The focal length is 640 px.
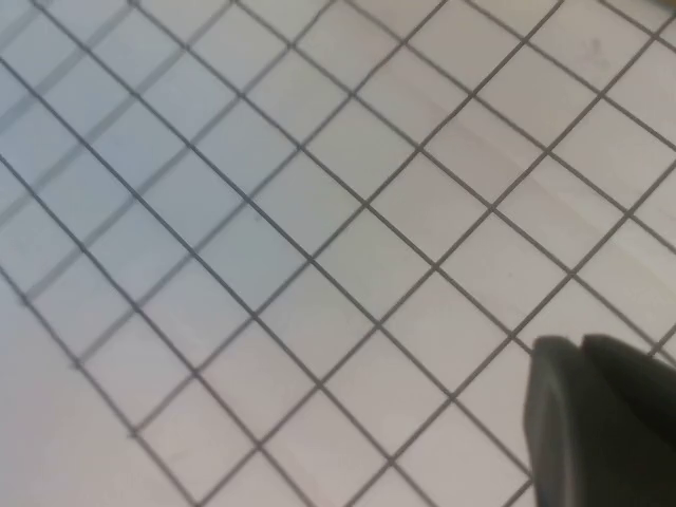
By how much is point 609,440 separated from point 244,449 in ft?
0.82

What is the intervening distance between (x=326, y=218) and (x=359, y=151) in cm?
4.0

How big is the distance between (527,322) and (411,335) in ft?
0.18

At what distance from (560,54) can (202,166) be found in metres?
0.20

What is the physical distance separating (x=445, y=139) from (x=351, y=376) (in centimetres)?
12.9

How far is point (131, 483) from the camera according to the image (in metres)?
0.31

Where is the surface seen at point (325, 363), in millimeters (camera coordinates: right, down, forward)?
(-2, 50, 310)

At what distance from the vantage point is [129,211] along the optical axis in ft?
1.14

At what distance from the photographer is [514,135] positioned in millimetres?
321

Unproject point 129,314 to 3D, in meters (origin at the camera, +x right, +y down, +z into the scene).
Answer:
(-0.104, 0.028, 0.333)

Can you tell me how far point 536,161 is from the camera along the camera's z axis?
12.46 inches

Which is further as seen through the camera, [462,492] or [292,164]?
[292,164]

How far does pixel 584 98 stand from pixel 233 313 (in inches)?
8.09

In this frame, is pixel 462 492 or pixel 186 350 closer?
pixel 462 492

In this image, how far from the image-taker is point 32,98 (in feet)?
1.23

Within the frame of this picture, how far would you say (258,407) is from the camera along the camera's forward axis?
31.1 centimetres

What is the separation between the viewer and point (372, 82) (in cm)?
34.2

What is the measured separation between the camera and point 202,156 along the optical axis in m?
0.35

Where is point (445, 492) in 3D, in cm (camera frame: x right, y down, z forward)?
(5.2, 10.4, 28.8)

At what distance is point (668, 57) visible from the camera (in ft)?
1.04
